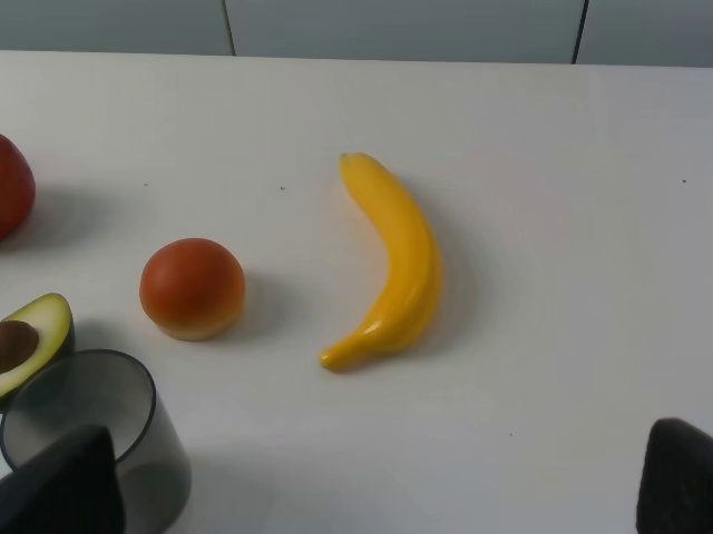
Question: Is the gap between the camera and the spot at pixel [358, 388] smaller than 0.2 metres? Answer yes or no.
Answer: No

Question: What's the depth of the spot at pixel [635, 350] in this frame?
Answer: Roughly 0.433 metres

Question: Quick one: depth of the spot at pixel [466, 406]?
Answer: Roughly 0.410 metres

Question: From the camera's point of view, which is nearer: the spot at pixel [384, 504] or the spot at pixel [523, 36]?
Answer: The spot at pixel [384, 504]

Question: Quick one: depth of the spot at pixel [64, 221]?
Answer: Roughly 0.532 metres

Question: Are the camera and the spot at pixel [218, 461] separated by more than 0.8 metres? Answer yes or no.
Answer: No

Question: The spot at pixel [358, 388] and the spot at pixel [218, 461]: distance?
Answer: Roughly 0.093 metres

